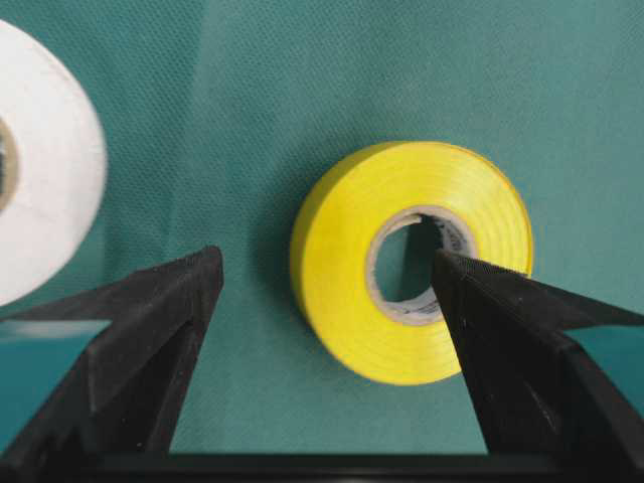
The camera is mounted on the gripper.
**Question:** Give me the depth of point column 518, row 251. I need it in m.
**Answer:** 0.192

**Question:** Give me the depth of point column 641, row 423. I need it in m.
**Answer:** 0.077

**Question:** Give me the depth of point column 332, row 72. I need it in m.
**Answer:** 0.195

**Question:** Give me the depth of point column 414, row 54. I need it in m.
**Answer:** 0.200

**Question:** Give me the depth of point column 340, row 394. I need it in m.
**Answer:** 0.210

